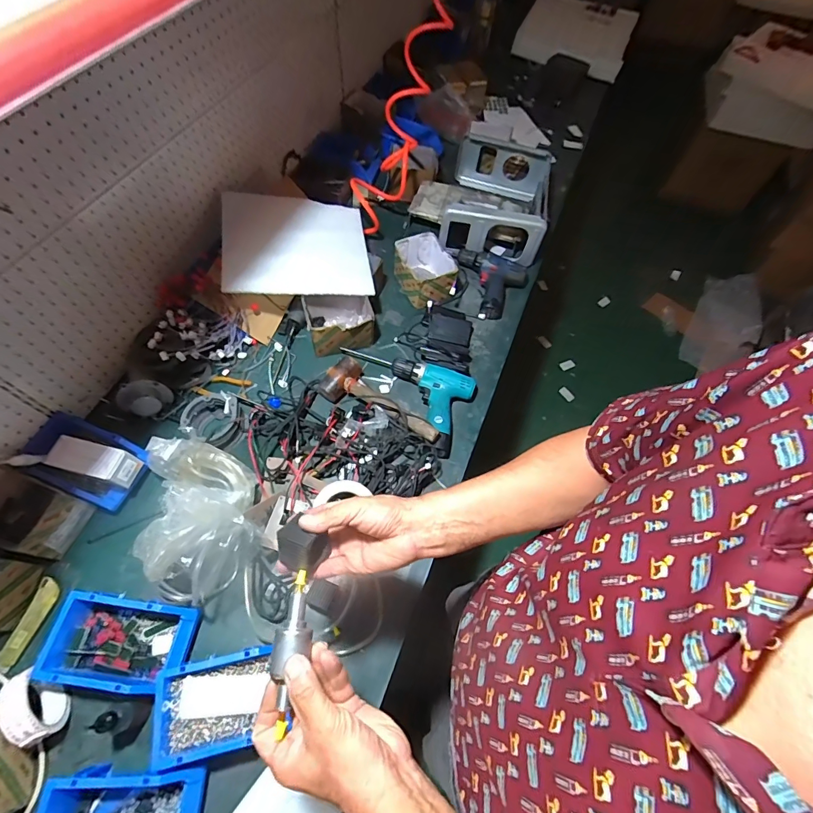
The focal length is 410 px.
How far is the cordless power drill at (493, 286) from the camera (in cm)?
103.6
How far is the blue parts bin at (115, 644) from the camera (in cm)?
62.0
